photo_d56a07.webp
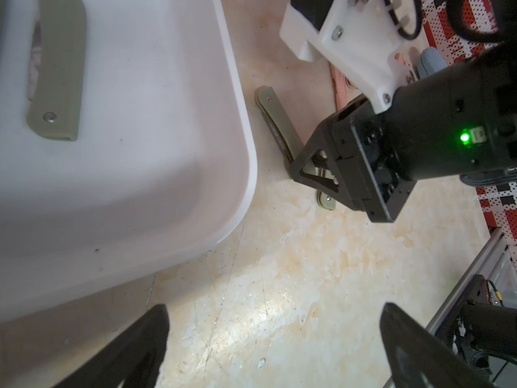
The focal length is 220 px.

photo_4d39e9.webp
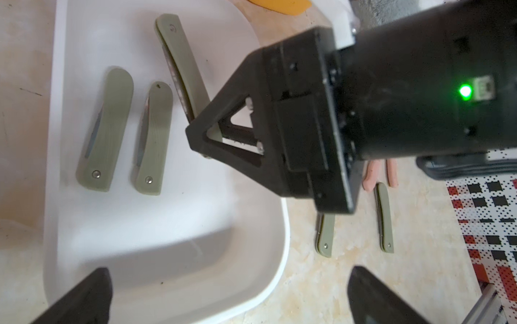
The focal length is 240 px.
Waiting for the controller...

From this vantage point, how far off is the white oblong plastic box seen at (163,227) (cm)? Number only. 20.8
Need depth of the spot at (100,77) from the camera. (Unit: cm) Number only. 19.4
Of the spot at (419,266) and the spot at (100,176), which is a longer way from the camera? spot at (419,266)
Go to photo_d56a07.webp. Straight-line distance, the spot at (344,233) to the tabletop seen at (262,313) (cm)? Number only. 12.5
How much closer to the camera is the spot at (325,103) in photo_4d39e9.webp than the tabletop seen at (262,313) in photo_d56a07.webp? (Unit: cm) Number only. 9.7
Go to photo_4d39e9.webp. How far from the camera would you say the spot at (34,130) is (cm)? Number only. 15.9
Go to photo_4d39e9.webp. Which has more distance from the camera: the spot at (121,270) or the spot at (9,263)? spot at (121,270)
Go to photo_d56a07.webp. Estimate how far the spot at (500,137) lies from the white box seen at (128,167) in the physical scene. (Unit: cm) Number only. 20.9
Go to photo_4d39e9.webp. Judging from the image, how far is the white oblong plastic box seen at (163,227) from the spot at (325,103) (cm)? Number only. 17.5
